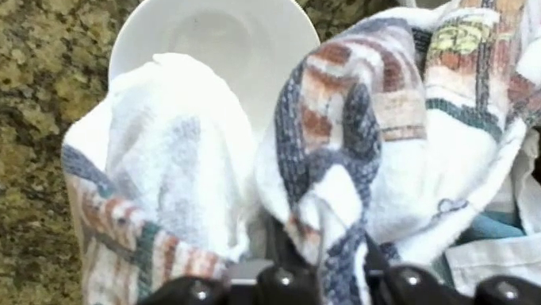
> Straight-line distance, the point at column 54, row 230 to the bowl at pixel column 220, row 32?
8.2 inches
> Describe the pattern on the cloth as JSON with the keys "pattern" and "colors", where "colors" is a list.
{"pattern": "stripes and blocks of color on a white background", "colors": ["dark blue", "rust orange", "green", "white"]}
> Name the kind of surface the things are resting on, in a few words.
A speckled brown, granite-like countertop
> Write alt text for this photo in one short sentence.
A crumpled, patterned cloth partly covers a white bowl, with dark gripper parts along the bottom edge.
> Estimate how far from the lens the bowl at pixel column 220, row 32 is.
14.6 inches
